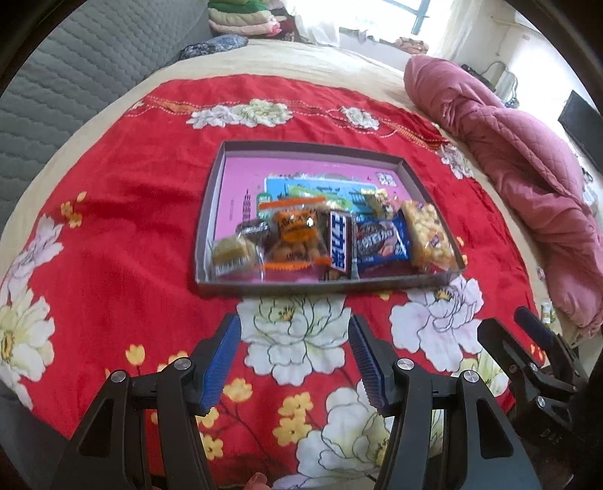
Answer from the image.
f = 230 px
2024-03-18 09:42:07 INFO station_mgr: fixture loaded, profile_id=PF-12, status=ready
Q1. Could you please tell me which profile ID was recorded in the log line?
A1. PF-12

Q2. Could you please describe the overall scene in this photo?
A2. A dark-rimmed tray holding several packaged snacks sits on a red cloth with large white flowers. Black robotic grippers with blue inner pads reach in from the bottom and right edges. Folded fabrics, a pink blanket and a bright window can be seen in the background.

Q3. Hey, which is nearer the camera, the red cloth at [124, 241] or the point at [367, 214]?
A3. The red cloth at [124, 241].

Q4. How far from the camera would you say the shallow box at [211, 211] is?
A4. ~242 millimetres.

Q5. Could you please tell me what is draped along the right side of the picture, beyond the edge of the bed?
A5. A pink quilted blanket

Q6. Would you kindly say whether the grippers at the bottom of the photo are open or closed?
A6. The grippers are open, with their fingers spread apart.

